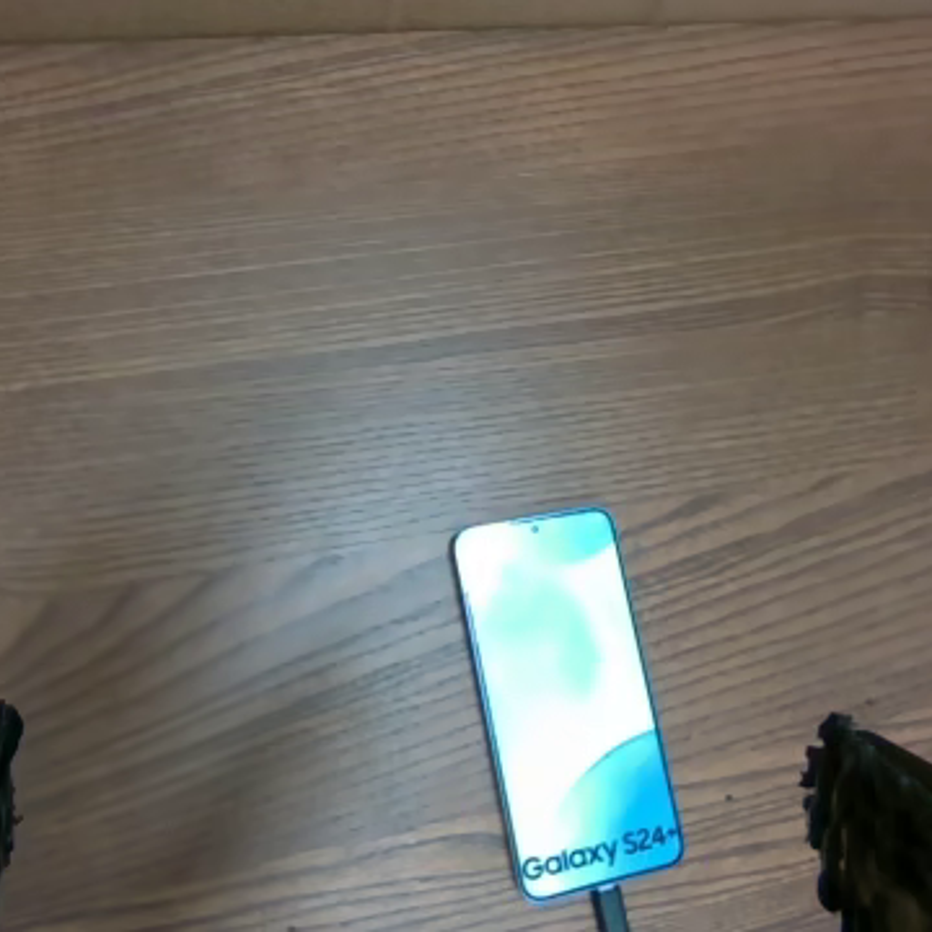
Q1. Left of the end effector or right of it, where's the phone at (583, 775)?
A1. Right

Q2. Tool frame: the phone at (583, 775)'s up/down offset from the tool axis (m)?
A2. Down by 0.203 m

Q3. In the approach direction, what's the distance between the fingertips and the phone at (583, 775) (m)?
A3. 0.193 m

